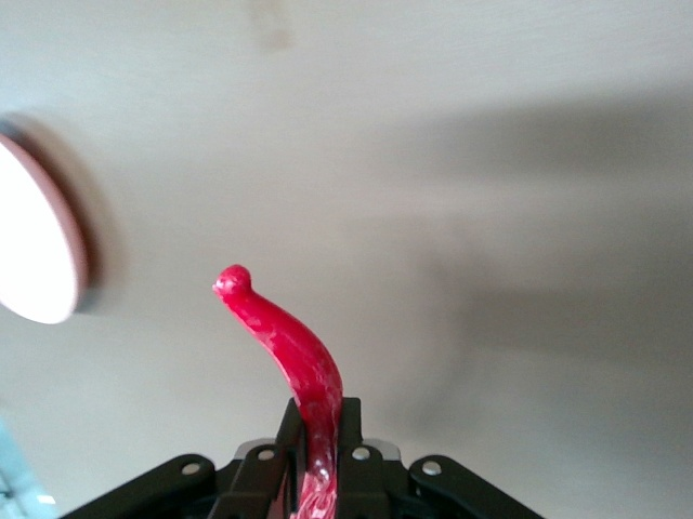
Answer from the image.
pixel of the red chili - x=286, y=351
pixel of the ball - no ball in view
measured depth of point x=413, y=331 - 26 cm
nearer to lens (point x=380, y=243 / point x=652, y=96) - point x=652, y=96
